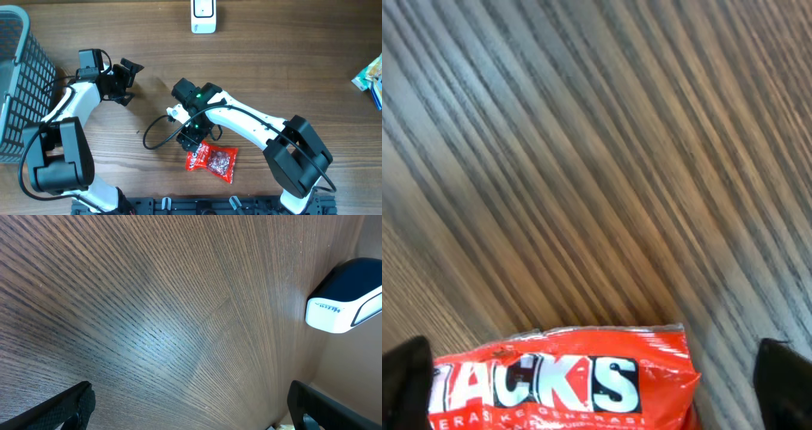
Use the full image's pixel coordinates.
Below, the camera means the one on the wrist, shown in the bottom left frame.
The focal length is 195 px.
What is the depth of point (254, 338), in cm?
25.2
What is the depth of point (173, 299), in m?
0.135
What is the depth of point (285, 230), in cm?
18.1
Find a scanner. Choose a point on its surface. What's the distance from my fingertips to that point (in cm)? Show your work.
Where the fingertips would meet: at (189, 391), depth: about 9.5 cm
Scanner: at (343, 296), depth: about 27.3 cm
Ahead = object depth - fingertip depth = 27.3 - 9.5 = 17.8 cm
Right of the fingertips: about 21.8 cm
Down from the fingertips: about -7.2 cm
Distance = sqrt(ahead^2 + right^2 + down^2) = sqrt(17.8^2 + 21.8^2 + (-7.2)^2) = 29.1 cm
